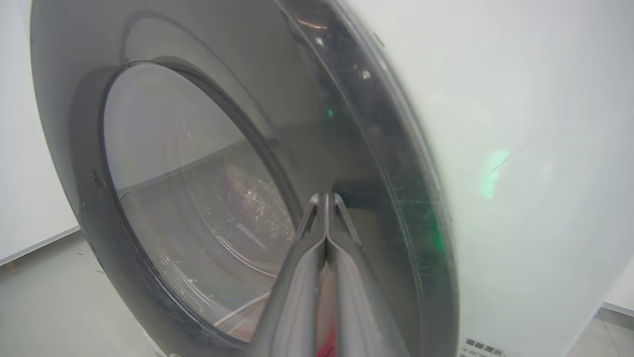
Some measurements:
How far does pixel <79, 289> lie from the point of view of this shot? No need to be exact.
69cm.
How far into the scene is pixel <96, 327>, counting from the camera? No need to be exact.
59cm.
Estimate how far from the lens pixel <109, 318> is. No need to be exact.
61cm.
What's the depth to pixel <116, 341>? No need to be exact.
56cm.
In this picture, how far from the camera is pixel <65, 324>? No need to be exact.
59cm.
